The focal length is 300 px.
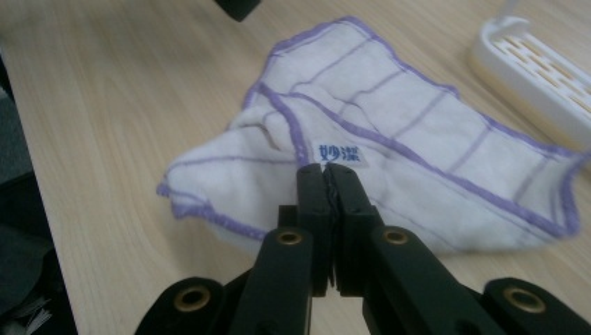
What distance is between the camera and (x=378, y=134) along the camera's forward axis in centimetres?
22.0

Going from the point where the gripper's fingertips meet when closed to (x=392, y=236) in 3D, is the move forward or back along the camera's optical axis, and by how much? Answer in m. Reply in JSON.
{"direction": "back", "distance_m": 0.039}

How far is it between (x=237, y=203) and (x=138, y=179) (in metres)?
0.085

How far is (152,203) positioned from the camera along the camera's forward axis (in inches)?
7.74

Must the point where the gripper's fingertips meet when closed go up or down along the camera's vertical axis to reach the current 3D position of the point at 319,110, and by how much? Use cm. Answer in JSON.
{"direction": "up", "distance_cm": 4.8}

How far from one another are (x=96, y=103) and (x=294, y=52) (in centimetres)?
16.7

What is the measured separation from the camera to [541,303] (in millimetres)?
54

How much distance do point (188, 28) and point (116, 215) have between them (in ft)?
0.600

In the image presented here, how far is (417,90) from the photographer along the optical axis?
25.4cm

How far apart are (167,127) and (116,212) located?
7.0 cm

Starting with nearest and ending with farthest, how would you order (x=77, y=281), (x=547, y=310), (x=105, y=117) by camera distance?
(x=547, y=310) < (x=77, y=281) < (x=105, y=117)

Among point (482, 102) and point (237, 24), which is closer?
point (482, 102)

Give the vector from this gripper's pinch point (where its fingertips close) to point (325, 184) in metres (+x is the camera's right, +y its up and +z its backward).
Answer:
(0.001, 0.001, 0.013)

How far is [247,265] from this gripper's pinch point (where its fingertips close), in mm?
93

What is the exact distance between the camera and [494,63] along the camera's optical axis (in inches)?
9.78

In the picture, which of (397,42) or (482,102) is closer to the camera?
(482,102)

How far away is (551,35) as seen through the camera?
0.297m

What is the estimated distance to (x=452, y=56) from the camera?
27.7 cm

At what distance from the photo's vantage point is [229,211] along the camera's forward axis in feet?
0.535

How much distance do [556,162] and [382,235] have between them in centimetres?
22.8

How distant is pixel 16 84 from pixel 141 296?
0.678ft

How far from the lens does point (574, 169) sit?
8.45 inches

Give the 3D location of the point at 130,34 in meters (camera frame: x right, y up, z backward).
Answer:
(-0.149, 0.121, -0.273)

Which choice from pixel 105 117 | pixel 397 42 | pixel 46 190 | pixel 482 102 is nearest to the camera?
pixel 46 190

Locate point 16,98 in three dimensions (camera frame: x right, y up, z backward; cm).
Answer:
(-21.6, 5.3, -23.4)

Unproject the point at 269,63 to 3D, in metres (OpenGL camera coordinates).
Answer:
(-0.022, 0.089, -0.259)

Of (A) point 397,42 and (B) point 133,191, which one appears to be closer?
(B) point 133,191
